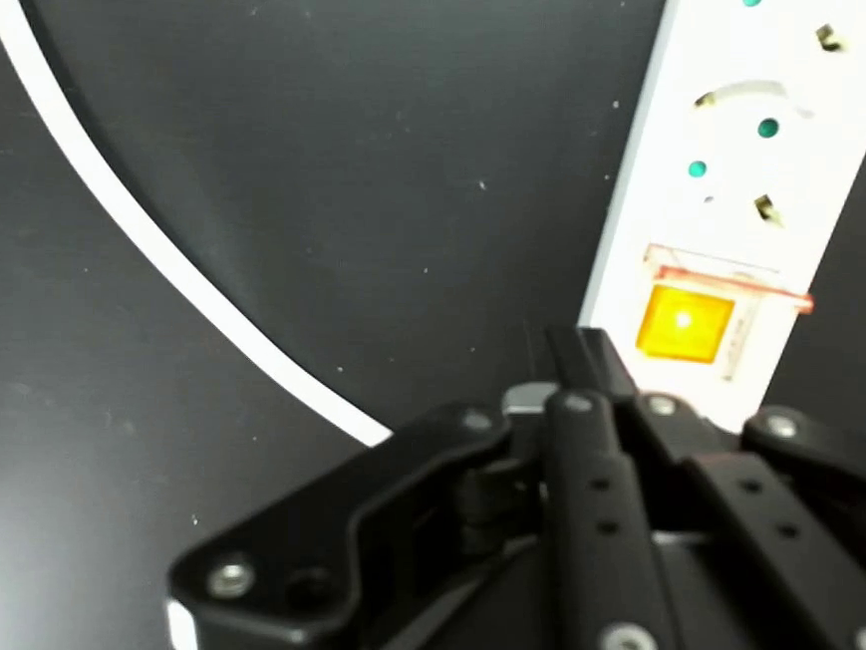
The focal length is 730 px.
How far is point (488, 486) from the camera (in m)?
0.120
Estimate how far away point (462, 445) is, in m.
0.114
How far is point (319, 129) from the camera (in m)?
0.227
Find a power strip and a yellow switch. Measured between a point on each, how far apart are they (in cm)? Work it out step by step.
Power strip: pixel (795, 5), depth: about 17.0 cm
Yellow switch: pixel (685, 319), depth: about 19.1 cm
Offset in the image plane: about 7.6 cm
Depth offset = 19.1 - 17.0 = 2.1 cm
Straight-line distance = sqrt(offset in the image plane^2 + depth offset^2) = sqrt(7.6^2 + 2.1^2) = 7.9 cm
